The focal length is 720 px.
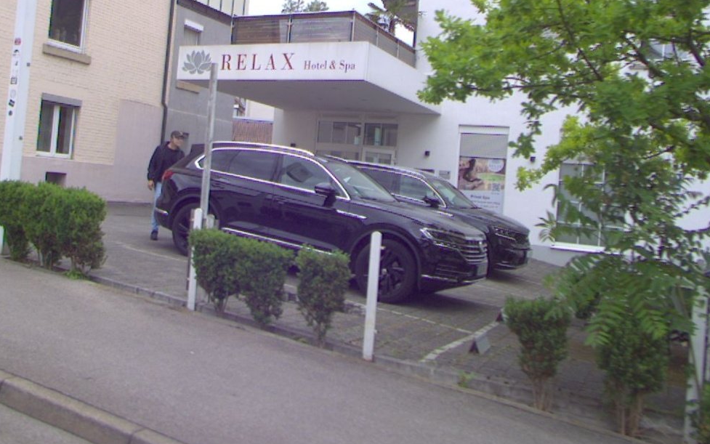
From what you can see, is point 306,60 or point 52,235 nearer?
point 52,235

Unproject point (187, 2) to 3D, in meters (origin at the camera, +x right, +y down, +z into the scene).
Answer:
(-5.11, -6.45, 21.14)

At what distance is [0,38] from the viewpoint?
15.2 m

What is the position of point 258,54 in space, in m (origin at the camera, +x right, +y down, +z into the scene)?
(-2.13, -3.52, 15.33)

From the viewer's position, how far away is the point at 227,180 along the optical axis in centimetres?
983

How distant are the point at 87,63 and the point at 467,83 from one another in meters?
14.9

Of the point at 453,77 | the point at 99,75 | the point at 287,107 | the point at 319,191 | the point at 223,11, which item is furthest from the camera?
the point at 223,11

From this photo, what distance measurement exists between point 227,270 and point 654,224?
3370mm

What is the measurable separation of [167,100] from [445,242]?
46.5ft

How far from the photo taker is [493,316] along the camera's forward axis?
9.14 metres

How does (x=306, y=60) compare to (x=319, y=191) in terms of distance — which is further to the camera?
(x=306, y=60)

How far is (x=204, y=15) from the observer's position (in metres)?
22.0

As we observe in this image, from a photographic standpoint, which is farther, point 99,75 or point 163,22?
point 163,22

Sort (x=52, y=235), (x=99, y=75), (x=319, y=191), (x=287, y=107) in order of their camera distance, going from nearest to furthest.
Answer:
(x=52, y=235) < (x=319, y=191) < (x=99, y=75) < (x=287, y=107)

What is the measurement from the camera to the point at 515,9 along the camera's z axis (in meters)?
5.15

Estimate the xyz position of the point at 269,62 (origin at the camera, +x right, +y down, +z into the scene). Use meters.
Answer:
(-1.85, -3.31, 15.23)

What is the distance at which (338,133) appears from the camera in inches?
855

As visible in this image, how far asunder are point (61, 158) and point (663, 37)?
14.9m

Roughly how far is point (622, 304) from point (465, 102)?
1.69 m

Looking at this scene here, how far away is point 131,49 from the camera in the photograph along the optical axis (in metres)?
19.2

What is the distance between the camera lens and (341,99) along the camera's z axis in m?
17.4

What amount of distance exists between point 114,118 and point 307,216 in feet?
37.8

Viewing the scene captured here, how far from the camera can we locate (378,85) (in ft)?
49.0
